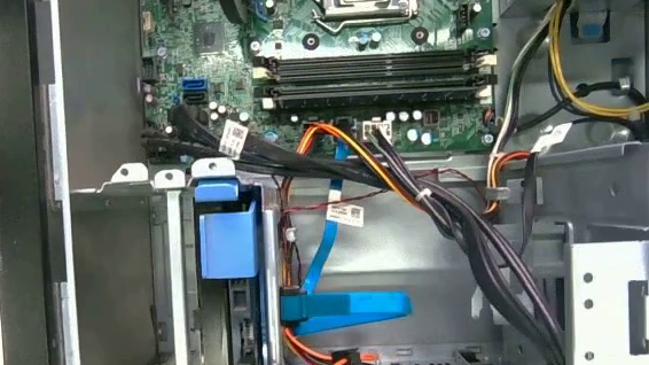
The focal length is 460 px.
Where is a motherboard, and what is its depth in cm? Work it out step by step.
Location: (278, 31)
Endpoints: (142, 42), (493, 42)
Apparent size = 493 - 142 = 351 px
Real size ~ 24.5 cm
Depth = focal length * real size / apparent size = 460 * 24.5 / 351 = 32.1 cm
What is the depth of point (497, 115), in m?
0.314
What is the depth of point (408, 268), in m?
0.337
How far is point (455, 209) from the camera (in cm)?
25.7
